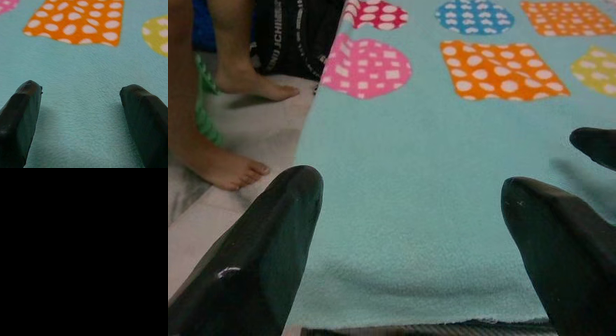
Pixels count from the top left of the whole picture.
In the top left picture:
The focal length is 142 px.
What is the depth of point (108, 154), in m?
0.099
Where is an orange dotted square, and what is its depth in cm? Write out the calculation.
Position in the image: (76, 21)
Edges: (30, 18), (121, 23)
Size in the image = sqrt((121 - 30)^2 + (23 - 18)^2) = 91 px
Actual size ≈ 13.6 cm
Depth = focal length * actual size / size in the image = 142 * 13.6 / 91 = 21.2 cm
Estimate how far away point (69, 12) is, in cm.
22.5
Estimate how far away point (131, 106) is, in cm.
8.7
